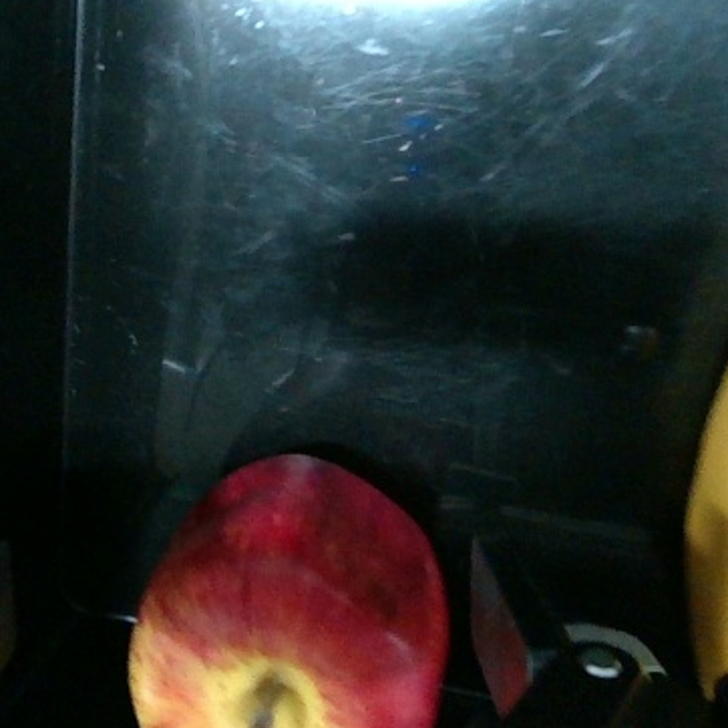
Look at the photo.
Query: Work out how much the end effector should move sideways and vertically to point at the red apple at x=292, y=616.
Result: 0.4 inches right; 0.3 inches down
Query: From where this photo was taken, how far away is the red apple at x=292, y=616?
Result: 6.1 inches
